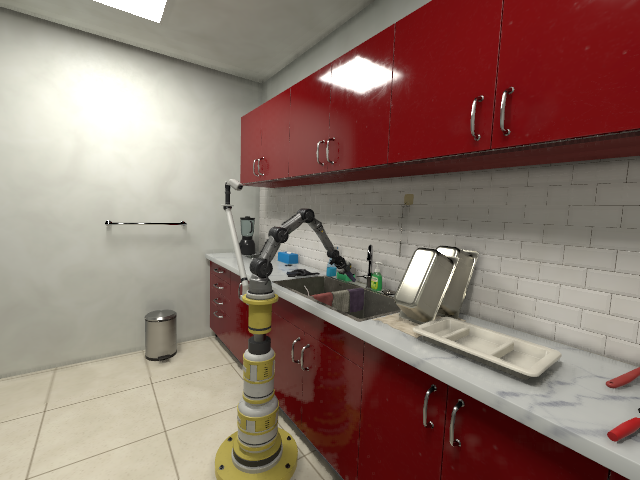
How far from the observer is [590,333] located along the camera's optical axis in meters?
1.073

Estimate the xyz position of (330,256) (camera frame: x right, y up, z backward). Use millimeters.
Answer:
(60, -94, -1747)

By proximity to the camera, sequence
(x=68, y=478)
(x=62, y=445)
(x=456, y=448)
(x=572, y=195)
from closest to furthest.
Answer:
(x=456, y=448)
(x=572, y=195)
(x=68, y=478)
(x=62, y=445)

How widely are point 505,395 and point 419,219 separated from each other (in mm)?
990

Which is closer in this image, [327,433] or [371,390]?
[371,390]

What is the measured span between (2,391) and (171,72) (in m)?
2.716

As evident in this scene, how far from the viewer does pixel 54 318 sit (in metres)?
2.392

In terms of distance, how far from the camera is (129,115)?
254.5cm

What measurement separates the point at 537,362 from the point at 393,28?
4.544 ft

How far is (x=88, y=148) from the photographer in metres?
2.411

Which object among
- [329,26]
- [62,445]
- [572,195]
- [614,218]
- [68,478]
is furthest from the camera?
[329,26]

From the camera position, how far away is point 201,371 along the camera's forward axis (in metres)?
2.449

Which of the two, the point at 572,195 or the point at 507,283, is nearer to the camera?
the point at 572,195

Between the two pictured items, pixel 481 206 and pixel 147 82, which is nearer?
pixel 481 206

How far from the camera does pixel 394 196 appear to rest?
1.774 metres

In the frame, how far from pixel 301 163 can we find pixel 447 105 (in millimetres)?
1019

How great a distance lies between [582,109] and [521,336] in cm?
82.1

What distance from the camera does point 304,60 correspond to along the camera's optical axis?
99.35 inches

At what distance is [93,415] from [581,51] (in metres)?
2.840

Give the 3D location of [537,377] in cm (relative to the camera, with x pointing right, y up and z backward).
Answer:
(63.1, -39.9, -89.0)

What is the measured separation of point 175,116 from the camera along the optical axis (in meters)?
2.742

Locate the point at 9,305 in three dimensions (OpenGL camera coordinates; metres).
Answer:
(-2.263, -0.477, -2.237)

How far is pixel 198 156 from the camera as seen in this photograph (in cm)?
288.6
